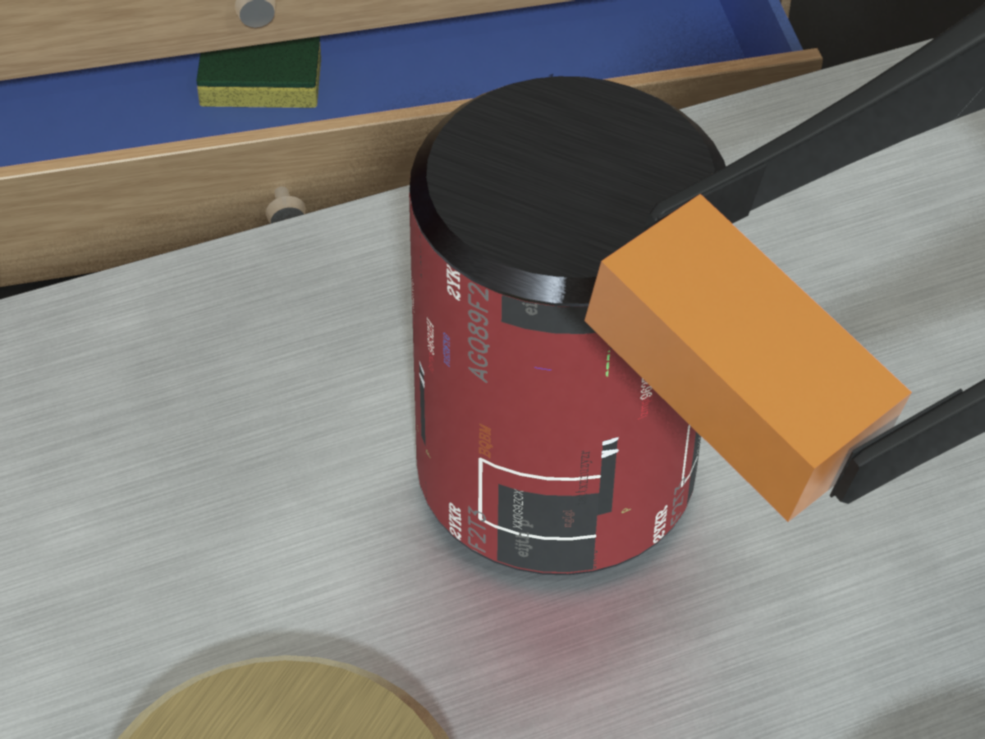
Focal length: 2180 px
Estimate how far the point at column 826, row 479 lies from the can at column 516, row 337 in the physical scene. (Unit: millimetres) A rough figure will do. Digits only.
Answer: 118
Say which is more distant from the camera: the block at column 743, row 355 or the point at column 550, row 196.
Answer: point at column 550, row 196
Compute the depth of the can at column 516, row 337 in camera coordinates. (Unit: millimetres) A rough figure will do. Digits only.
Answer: 488
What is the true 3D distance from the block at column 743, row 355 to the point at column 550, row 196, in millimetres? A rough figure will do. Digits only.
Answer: 118
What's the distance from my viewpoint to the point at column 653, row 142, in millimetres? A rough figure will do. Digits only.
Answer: 505
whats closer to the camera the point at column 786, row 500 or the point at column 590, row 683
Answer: point at column 786, row 500
